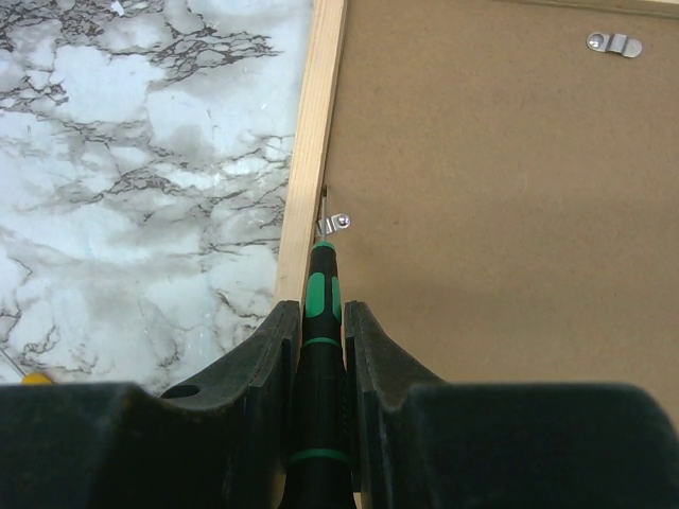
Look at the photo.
Comparing how far point (274, 419) and point (300, 71) are from the camera, the nearer is point (274, 419).
The straight-line distance between point (242, 292) and point (85, 288) is 9.7 centimetres.
Point (236, 25) appears at a camera distance of 21.6 centimetres.
Point (85, 288) lies at roughly 24.4 centimetres from the camera.
Seen from the camera, point (212, 51) lies at a depth of 21.9 centimetres.
Point (439, 158) appears at a camera distance of 20.1 centimetres.
Point (242, 292) lies at roughly 23.3 centimetres from the camera.
